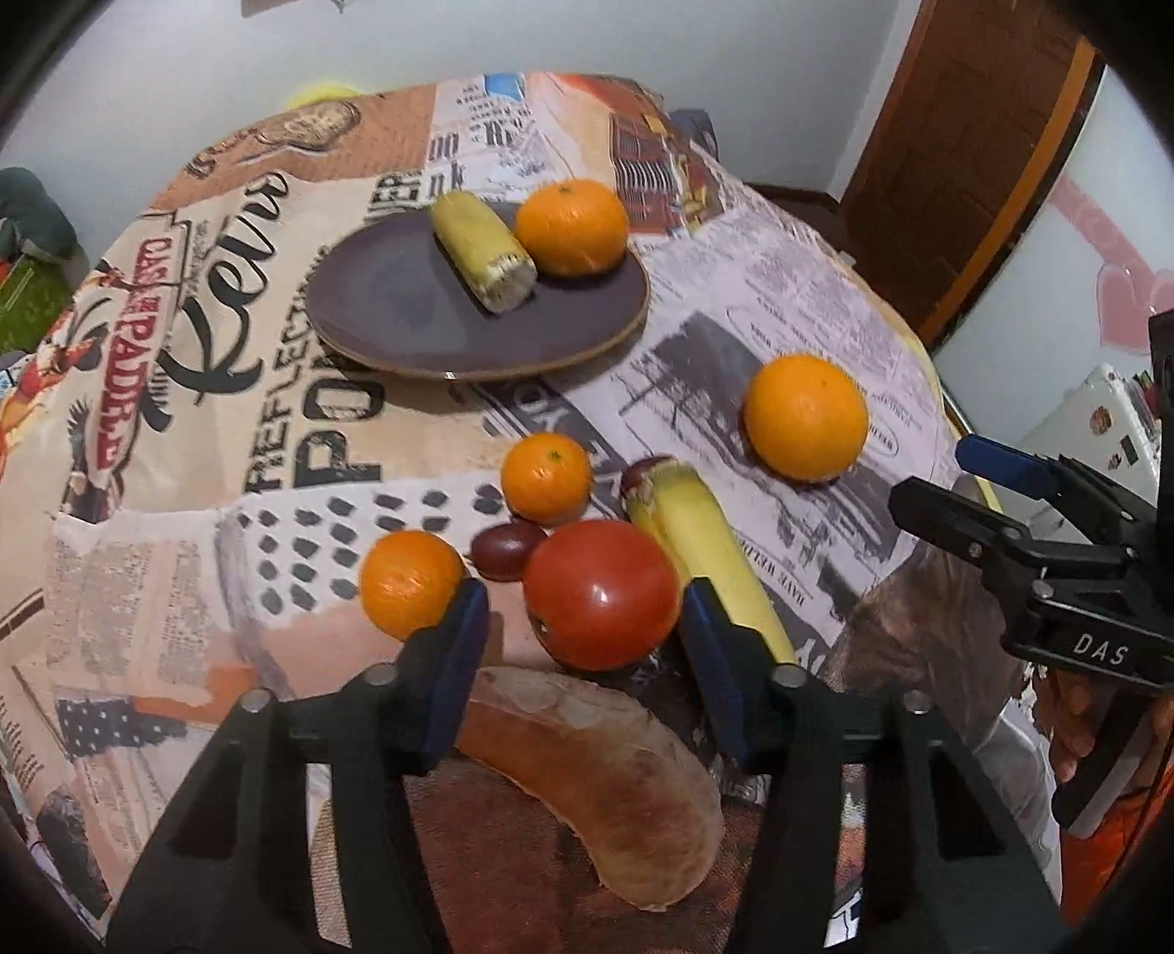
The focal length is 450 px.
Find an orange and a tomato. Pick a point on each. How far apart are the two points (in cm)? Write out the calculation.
Orange: at (805, 415), depth ≈ 18.0 cm
Tomato: at (601, 588), depth ≈ 11.6 cm
Difference across the image ≈ 10.7 cm
Depth difference = 18.0 - 11.6 = 6.4 cm
Distance = √(difference across the image² + depth difference²) = √(10.7² + 6.4²) = 12.5 cm
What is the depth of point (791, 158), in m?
1.449
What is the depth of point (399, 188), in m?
0.310
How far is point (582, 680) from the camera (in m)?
0.126
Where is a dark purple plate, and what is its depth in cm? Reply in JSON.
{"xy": [389, 299], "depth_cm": 21.9}
